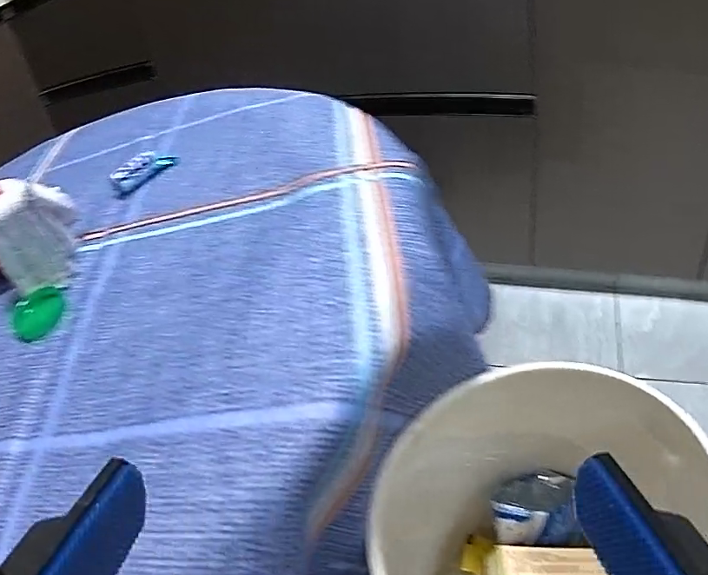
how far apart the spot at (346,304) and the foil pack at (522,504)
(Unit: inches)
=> The distance is about 9.1 inches.
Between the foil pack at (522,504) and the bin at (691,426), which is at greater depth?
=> Farther: the foil pack
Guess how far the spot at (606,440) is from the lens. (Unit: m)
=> The spot at (606,440) sits about 0.317 meters away.
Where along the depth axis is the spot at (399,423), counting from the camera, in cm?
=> Roughly 26.5 centimeters.
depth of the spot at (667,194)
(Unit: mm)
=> I'd say 779 millimeters.
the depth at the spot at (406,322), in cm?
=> Around 23.2 centimeters.
